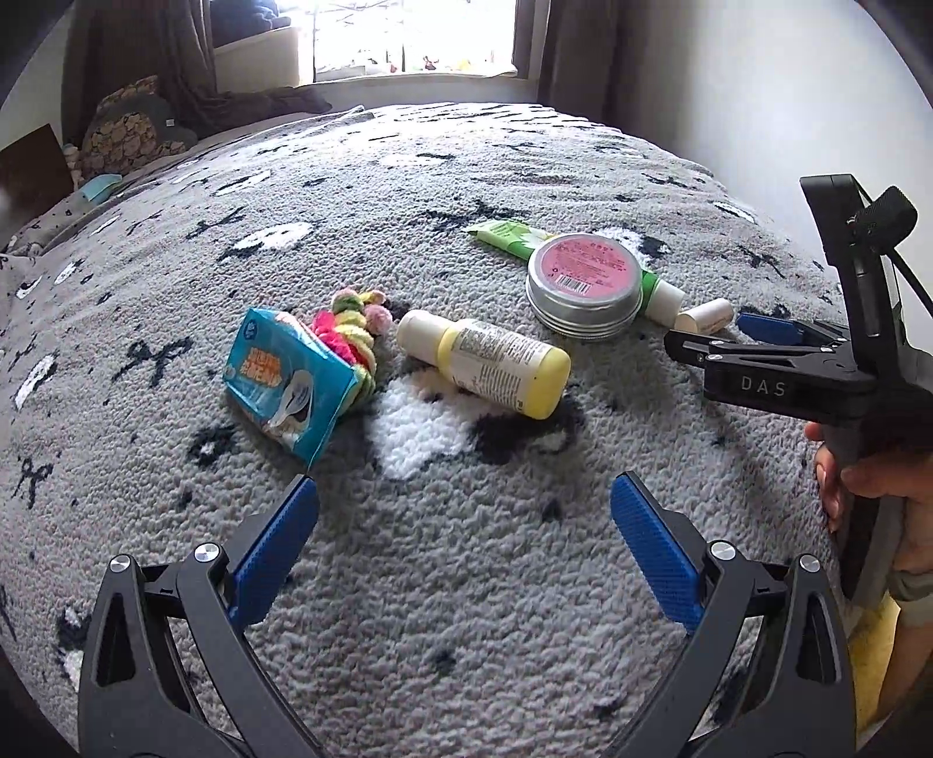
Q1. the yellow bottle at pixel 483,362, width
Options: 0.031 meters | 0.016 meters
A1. 0.031 meters

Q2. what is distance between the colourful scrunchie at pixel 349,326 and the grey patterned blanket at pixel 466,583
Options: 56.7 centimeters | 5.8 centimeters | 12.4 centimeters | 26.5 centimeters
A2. 12.4 centimeters

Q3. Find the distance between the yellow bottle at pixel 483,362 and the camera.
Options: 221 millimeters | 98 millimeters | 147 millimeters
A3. 147 millimeters

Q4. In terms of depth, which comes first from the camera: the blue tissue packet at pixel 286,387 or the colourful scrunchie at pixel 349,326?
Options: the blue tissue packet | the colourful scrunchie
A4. the blue tissue packet

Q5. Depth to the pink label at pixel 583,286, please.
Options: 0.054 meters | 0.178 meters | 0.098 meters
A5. 0.178 meters

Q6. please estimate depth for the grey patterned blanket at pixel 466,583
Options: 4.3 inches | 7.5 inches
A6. 4.3 inches

